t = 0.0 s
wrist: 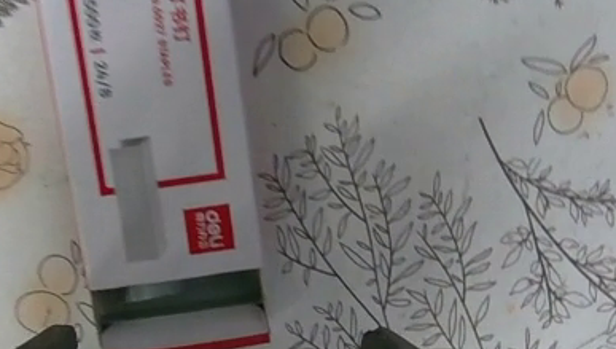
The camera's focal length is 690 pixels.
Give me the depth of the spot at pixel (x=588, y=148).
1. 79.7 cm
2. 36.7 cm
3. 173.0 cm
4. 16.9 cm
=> 4.
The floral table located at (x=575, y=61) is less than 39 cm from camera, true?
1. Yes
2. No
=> 1.
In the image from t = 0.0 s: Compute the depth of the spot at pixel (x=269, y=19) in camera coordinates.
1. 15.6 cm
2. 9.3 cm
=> 1.
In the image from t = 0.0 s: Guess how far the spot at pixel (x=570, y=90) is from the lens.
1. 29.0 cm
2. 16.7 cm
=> 2.
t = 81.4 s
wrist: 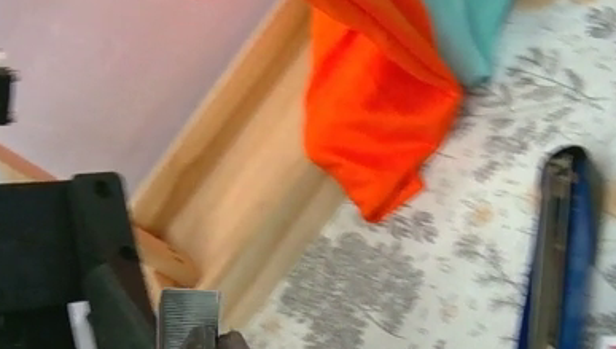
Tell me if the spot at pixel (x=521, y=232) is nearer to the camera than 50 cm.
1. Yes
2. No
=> 1.
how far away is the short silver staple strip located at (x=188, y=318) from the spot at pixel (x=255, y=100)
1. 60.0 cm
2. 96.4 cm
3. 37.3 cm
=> 1.
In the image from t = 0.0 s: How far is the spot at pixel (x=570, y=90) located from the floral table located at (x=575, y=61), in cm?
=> 0.6 cm
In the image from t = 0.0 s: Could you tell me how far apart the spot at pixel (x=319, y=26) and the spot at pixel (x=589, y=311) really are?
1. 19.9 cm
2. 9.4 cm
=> 2.
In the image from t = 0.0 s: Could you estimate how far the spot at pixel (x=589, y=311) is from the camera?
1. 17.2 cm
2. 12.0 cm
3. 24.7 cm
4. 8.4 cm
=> 1.
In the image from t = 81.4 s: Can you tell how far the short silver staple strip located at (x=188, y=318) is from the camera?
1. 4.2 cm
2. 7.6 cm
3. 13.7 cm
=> 3.
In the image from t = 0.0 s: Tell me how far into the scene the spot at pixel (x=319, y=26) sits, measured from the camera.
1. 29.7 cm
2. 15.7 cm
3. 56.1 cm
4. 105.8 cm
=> 2.
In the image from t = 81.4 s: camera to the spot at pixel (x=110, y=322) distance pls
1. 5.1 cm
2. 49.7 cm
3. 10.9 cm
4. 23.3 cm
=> 4.
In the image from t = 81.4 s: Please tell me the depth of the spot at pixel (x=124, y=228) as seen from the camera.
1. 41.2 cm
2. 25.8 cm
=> 2.
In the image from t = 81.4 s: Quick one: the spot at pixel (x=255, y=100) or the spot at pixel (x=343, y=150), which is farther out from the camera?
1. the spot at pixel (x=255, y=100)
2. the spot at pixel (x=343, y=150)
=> 1.
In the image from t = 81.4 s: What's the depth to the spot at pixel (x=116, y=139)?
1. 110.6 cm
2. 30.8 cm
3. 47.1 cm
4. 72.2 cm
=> 4.
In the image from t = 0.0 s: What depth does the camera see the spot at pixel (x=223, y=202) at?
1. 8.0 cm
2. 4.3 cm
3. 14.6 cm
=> 3.
